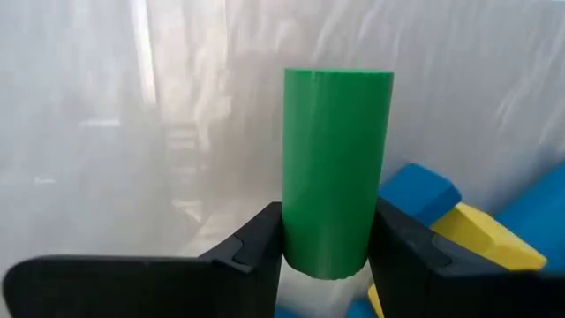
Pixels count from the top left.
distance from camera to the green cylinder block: 0.072 meters
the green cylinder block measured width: 0.027 meters
